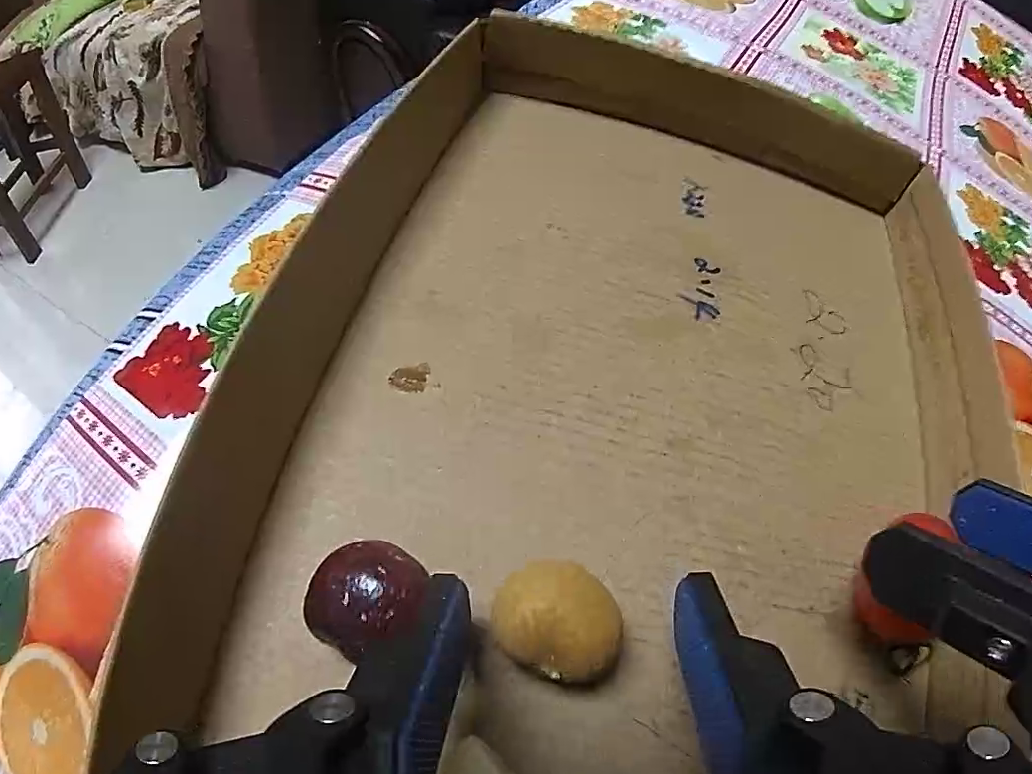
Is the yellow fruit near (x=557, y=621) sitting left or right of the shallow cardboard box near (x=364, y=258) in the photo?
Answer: Right
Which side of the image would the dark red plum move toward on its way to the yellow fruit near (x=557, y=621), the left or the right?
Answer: Right
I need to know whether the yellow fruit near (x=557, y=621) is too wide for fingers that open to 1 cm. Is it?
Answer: Yep
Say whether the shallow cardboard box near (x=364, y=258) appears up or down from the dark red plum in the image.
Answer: Up
